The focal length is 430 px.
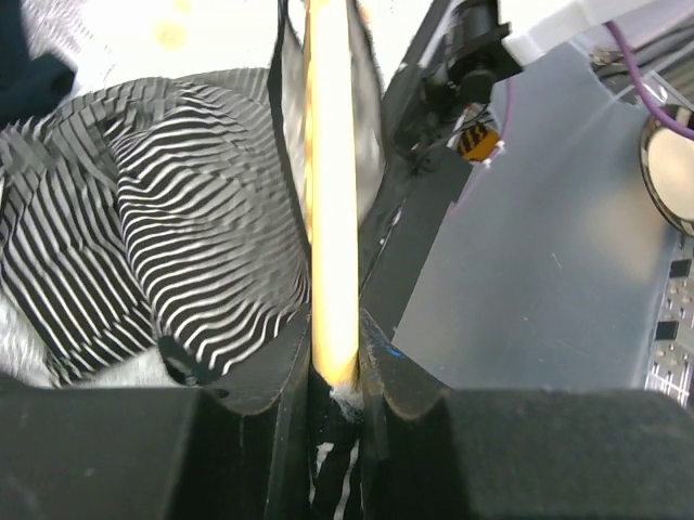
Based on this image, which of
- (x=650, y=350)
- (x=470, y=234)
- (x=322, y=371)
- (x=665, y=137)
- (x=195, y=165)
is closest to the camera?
(x=322, y=371)

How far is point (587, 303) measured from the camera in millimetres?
586

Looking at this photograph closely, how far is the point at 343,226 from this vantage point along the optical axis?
117 mm

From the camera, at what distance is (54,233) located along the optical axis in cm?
34.9

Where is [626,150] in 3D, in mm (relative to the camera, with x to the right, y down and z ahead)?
(457, -181, 667)

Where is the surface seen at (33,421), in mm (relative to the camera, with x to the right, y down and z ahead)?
(-23, 12, 32)

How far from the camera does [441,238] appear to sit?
0.521 m

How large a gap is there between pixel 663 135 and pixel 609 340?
36.3cm

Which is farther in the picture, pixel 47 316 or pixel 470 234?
pixel 470 234

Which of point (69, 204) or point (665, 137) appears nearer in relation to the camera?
point (69, 204)

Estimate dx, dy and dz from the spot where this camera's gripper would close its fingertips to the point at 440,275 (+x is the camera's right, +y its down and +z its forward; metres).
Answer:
(0.124, -0.004, 0.362)

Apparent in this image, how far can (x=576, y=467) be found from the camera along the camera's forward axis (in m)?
0.030

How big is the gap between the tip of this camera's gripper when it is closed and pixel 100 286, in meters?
0.293

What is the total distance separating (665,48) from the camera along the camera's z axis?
0.606m

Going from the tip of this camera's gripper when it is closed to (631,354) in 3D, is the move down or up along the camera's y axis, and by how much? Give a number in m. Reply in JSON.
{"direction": "down", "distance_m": 0.111}

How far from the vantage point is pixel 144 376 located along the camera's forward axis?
0.385 m

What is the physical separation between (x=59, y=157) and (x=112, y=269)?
0.333 feet

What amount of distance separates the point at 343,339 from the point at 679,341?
71.4cm

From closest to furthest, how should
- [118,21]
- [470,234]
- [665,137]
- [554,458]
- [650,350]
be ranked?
[554,458] → [118,21] → [470,234] → [650,350] → [665,137]

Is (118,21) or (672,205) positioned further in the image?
(672,205)

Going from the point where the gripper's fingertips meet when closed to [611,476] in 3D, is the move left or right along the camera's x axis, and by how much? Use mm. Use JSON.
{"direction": "right", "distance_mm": 20}

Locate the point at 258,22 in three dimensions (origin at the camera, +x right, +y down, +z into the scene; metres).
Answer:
(-0.092, -0.279, 0.486)

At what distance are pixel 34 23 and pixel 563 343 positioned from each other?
2.290ft

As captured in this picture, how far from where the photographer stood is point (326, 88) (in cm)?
12.6

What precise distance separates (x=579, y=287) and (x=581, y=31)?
33.6cm

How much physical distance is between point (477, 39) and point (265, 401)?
448 millimetres

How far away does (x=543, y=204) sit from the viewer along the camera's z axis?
58.8 centimetres
